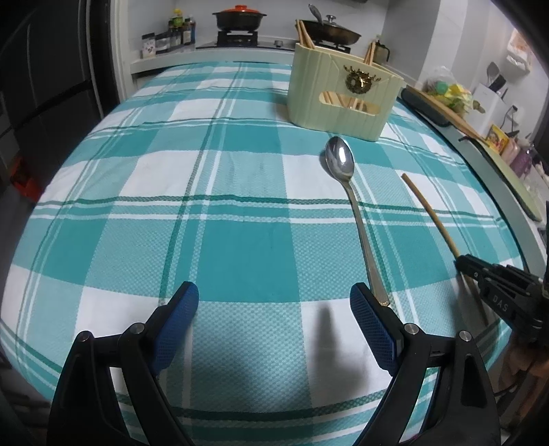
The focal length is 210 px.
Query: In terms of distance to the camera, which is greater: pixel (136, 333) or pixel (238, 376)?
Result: pixel (238, 376)
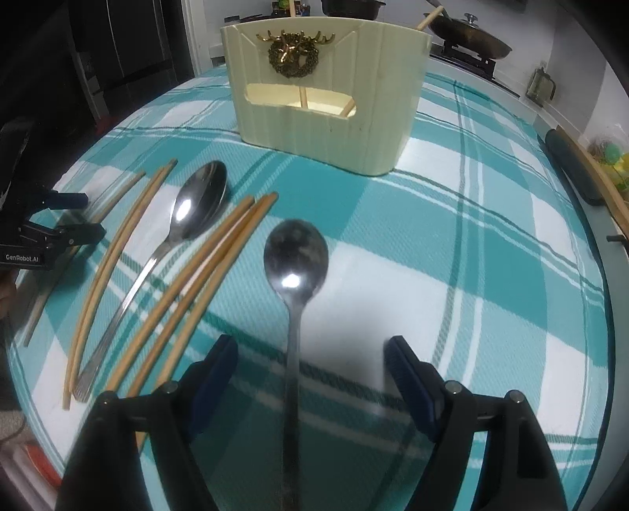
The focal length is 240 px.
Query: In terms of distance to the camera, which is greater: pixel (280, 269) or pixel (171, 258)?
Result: pixel (171, 258)
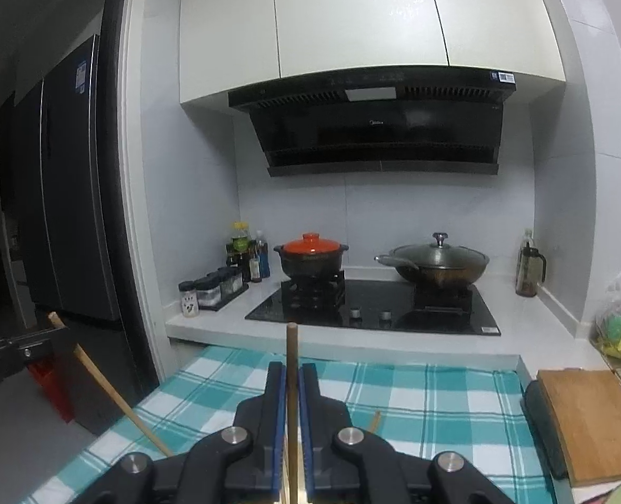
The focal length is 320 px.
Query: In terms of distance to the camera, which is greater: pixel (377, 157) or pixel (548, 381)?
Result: pixel (377, 157)
